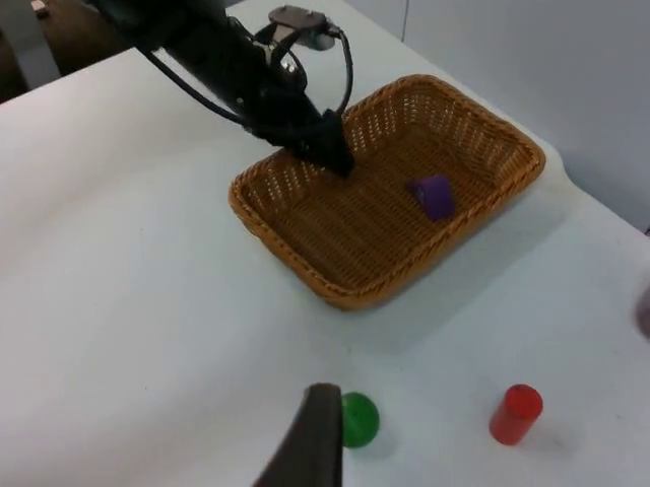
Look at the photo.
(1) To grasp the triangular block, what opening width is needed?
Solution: ~3.9 cm
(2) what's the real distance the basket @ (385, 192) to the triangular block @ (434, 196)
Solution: ~6.0 cm
